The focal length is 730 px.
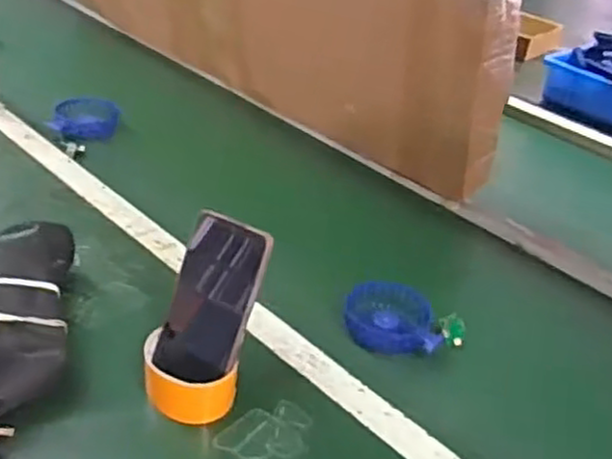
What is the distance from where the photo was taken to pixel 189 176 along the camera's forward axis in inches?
54.81

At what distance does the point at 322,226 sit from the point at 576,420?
0.534m

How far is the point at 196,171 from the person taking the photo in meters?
1.389

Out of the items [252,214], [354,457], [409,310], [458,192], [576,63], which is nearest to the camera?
[354,457]

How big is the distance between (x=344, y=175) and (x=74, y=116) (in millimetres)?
494

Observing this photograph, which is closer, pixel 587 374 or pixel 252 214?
pixel 587 374

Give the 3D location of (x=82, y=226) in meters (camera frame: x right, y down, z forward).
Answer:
(-0.266, -0.004, 0.863)

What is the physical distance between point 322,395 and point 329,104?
0.535 metres

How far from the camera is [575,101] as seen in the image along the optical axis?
1257 millimetres

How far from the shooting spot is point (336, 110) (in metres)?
1.082

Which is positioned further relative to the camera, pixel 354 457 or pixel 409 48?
pixel 409 48

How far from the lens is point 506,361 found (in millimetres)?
1117

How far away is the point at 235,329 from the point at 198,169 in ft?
2.617

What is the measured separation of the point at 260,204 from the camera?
1.375m

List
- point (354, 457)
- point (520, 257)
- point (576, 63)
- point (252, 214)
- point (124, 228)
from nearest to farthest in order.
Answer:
point (354, 457), point (124, 228), point (520, 257), point (576, 63), point (252, 214)

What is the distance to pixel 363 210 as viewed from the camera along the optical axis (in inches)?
51.34

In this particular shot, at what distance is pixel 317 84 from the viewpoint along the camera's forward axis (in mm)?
1079

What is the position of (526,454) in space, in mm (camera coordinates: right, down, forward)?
(329, 335, 1105)

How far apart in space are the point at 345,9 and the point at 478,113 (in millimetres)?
228

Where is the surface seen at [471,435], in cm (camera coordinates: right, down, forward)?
(26.1, 32.4, 116.5)

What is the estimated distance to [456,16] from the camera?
832mm

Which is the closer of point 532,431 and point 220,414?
point 220,414

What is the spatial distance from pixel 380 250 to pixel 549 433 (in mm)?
400
